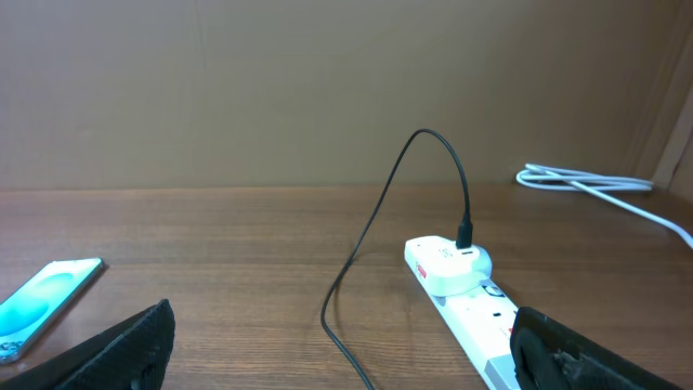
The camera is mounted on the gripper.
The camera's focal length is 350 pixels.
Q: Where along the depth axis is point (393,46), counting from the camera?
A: About 0.535 metres.
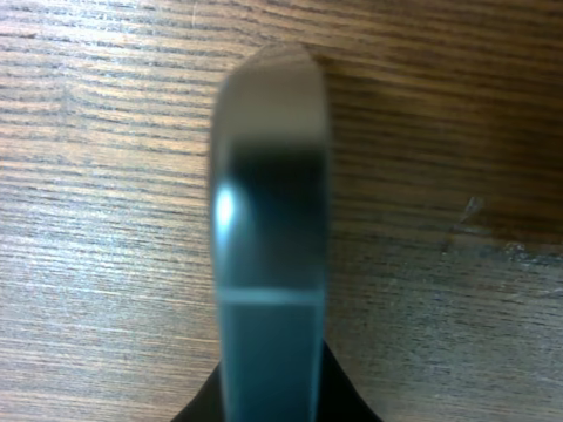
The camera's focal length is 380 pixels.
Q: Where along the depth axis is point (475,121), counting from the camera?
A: About 0.089 metres.
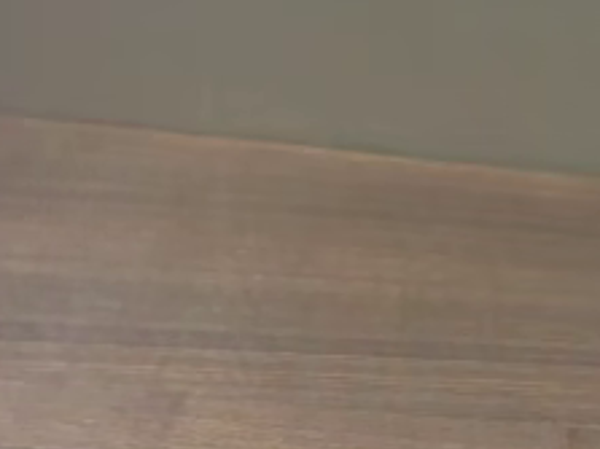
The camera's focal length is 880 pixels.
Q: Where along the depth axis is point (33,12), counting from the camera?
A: About 0.602 metres.
